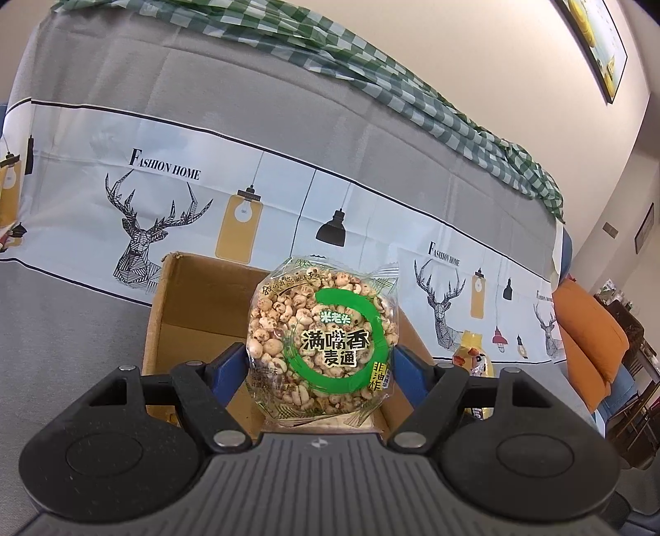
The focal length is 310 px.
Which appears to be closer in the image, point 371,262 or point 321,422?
point 321,422

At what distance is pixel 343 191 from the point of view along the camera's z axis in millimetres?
553

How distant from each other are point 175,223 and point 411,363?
44.5 centimetres

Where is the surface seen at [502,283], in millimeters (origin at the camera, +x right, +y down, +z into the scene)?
(538, 23, 797)

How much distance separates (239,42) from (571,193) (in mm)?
1502

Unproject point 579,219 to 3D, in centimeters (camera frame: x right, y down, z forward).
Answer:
(142.0, -30.9, 121.4)

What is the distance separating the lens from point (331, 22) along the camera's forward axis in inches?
20.40

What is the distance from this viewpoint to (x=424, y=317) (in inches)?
24.94

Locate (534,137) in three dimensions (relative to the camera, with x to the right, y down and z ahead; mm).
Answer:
(778, -504, 832)

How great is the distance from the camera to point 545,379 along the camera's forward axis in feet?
2.275

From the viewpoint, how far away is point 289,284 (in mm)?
154

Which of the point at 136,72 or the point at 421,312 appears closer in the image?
the point at 136,72

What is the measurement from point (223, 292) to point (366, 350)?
21.1cm

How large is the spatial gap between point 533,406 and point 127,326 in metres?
0.387

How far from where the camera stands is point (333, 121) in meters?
0.502

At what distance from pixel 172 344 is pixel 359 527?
12.47 inches

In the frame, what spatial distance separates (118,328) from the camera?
0.305 m

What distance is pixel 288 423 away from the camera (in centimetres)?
13.2

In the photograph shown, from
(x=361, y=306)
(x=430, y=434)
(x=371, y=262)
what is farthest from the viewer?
(x=371, y=262)

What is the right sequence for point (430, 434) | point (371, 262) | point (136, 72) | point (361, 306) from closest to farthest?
point (430, 434), point (361, 306), point (136, 72), point (371, 262)

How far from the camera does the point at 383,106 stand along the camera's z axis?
1.730 ft

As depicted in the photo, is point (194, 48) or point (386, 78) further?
point (386, 78)

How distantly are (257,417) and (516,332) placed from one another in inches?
33.56
